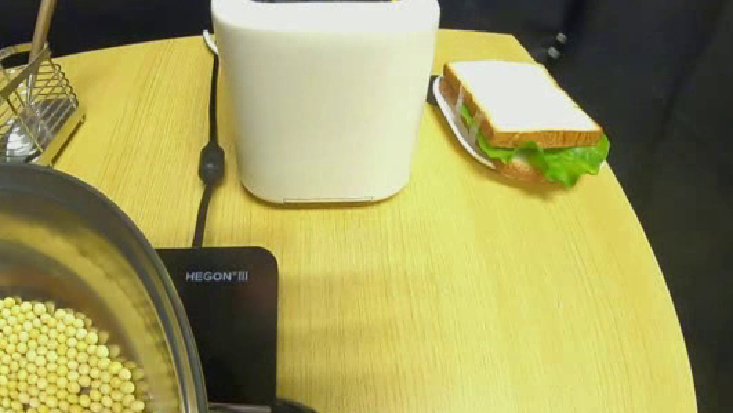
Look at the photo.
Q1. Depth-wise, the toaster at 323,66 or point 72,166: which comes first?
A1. toaster at 323,66

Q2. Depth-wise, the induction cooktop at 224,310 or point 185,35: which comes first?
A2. induction cooktop at 224,310

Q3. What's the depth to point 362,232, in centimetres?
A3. 30.4

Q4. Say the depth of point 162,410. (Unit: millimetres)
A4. 140

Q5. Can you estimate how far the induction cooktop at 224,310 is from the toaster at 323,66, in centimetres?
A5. 15.0

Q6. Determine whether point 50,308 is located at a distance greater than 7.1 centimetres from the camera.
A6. yes

